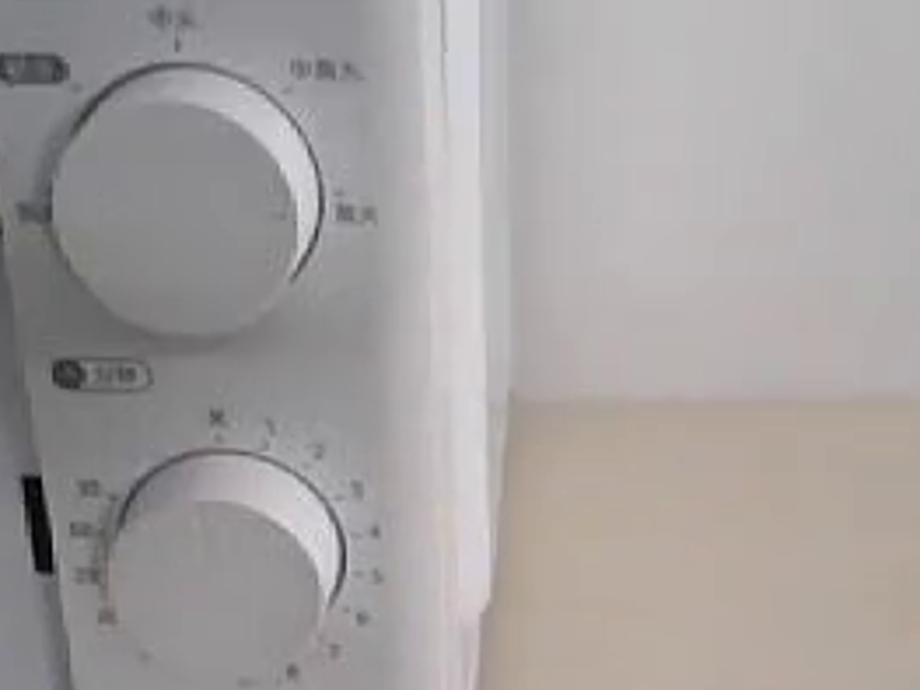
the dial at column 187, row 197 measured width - 46 mm
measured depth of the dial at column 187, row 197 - 302 mm
